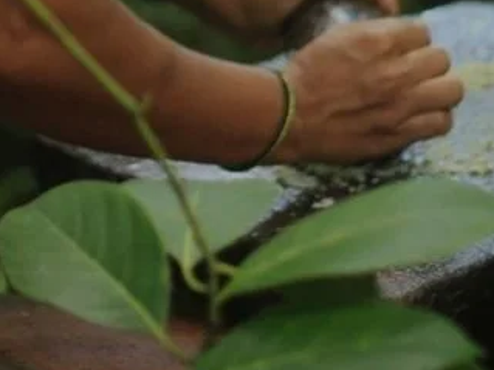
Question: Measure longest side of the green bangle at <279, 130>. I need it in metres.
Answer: ~0.06 m.

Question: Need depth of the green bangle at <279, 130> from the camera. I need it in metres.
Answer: ~1.42 m.

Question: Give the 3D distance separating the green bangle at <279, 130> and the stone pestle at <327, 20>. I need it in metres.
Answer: ~0.24 m.

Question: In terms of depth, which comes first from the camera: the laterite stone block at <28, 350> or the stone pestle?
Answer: The laterite stone block.

